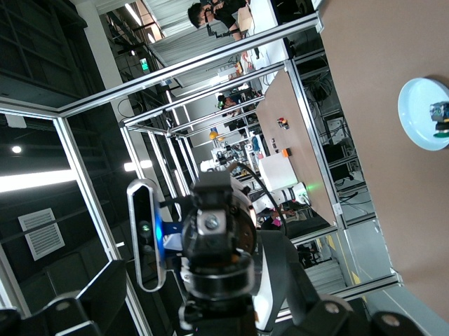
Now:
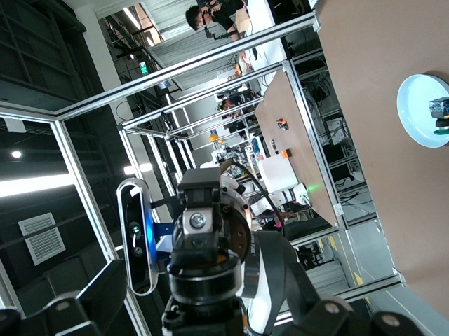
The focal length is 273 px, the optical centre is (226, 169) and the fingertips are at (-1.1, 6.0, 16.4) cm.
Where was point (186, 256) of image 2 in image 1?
[204, 255]
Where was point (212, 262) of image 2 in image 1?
[227, 262]
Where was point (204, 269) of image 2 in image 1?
[220, 267]
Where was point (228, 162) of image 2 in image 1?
[234, 164]
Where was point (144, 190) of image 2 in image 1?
[154, 190]
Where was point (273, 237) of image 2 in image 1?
[276, 237]
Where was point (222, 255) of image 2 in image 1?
[236, 254]
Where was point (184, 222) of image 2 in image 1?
[199, 224]
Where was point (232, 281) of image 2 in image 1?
[246, 280]
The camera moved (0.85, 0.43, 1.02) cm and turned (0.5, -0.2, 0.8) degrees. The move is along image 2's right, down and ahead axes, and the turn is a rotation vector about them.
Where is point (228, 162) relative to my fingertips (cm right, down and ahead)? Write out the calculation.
In image 1: (234, 164)
Lens distortion: small
With the camera's turn undone = (234, 164) rotated by (-0.5, 0.2, -0.8) degrees = (235, 166)
Disparity in x = 235 − 228 = 7 px, too small to triangulate
Depth ≈ 32.1 cm
Right of the camera = (x − centre x) × depth ÷ focal length = (228 − 226) × 32.1 ÷ 273 = 0.2 cm
Down from the camera = (y − centre y) × depth ÷ focal length = (162 − 169) × 32.1 ÷ 273 = -0.8 cm
Offset = (right, down, depth) − fingertips = (0.2, -0.8, 32.1) − (-1.1, 6.0, 16.4) = (1.3, -6.8, 15.7) cm
Is that point where the fingertips would close? no
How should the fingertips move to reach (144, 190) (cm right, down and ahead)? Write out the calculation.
In image 1: (154, 190)
Lens distortion: small
With the camera's turn undone = (154, 190) rotated by (-0.5, 0.2, -0.8) degrees = (155, 193)
Disparity in x = 155 − 144 = 11 px
Pixels from centre = 155 − 226 = -71 px
Depth = (focal length × move right − pixels from centre × move ahead) ÷ disparity = (273 × 0.85 − (-71) × 1.02) ÷ 11 = (232.05 − (-72.42)) ÷ 11 = 304.47 ÷ 11 = 27.7 cm
Right of the camera = (x − centre x) × depth ÷ focal length = (144 − 226) × 27.7 ÷ 273 = -8.3 cm
Down from the camera = (y − centre y) × depth ÷ focal length = (190 − 169) × 27.7 ÷ 273 = 2.1 cm
Offset = (right, down, depth) − fingertips = (-8.3, 2.1, 27.7) − (-1.1, 6.0, 16.4) = (-7.2, -3.9, 11.3) cm
Is that point where the fingertips would close? no
